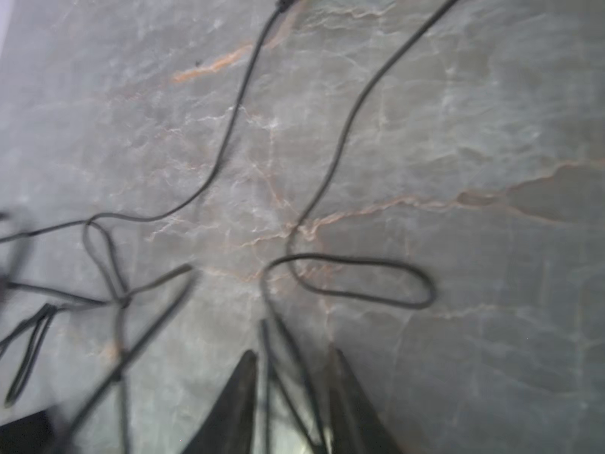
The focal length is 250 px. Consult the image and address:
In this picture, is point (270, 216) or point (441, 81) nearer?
point (441, 81)

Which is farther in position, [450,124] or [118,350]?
[118,350]

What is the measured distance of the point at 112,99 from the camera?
18.9cm

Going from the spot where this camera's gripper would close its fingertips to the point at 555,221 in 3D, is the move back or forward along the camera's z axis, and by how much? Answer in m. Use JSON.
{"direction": "back", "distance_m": 0.018}

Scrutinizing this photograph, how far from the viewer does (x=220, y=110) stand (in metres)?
0.139

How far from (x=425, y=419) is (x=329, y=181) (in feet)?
0.277

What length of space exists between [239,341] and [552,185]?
12.7 centimetres

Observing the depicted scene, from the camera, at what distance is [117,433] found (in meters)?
0.151

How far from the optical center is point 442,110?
0.304 ft

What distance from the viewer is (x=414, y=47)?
9.8 centimetres

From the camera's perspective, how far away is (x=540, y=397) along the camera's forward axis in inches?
3.00

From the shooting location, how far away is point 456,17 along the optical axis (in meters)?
0.093

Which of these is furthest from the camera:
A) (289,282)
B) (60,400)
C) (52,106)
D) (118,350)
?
(52,106)

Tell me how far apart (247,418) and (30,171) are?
32.3 centimetres

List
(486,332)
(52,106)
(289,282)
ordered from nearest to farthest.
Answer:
1. (486,332)
2. (289,282)
3. (52,106)

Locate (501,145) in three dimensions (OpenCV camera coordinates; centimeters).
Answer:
(6.4, -2.5, 8.5)

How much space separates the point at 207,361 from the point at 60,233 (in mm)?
182

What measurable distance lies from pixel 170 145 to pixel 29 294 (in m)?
0.200

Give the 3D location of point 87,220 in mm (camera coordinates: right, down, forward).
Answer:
(-164, -5, 187)

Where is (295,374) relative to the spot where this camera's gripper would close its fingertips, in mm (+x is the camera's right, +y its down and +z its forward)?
(2, 9, 11)

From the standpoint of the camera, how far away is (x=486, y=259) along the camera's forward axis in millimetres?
84

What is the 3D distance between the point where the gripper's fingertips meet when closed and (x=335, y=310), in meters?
0.026

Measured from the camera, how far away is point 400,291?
94 millimetres

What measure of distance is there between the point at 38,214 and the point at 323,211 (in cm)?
27.9

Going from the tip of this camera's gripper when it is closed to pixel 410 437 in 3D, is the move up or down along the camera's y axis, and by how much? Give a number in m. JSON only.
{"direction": "down", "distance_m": 0.018}

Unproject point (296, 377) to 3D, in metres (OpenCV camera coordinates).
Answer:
(-0.003, 0.058, 0.107)

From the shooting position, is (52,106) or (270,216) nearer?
(270,216)
